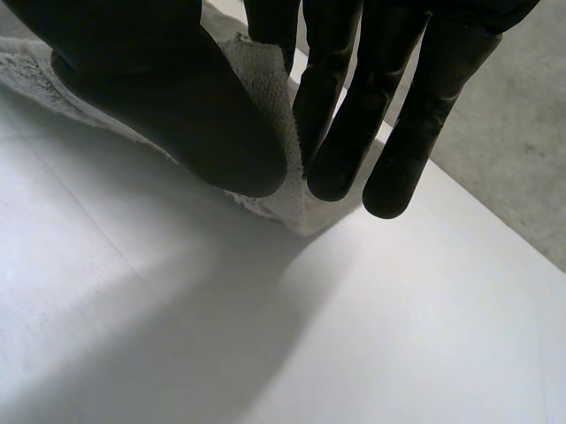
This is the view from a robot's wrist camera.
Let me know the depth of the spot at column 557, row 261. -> 55.0 cm
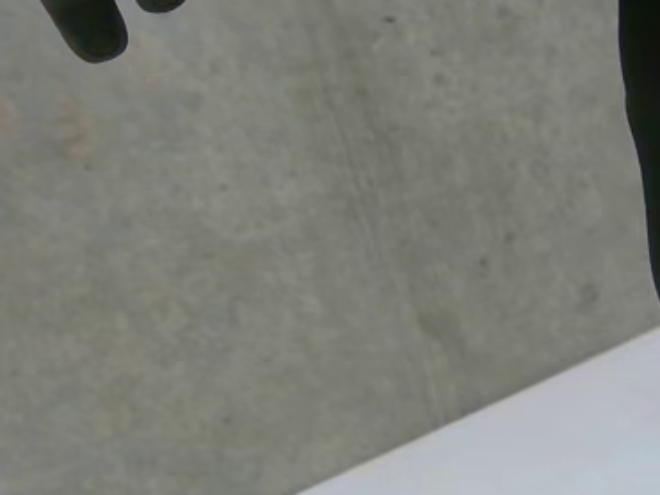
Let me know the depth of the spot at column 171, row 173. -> 67.0 cm
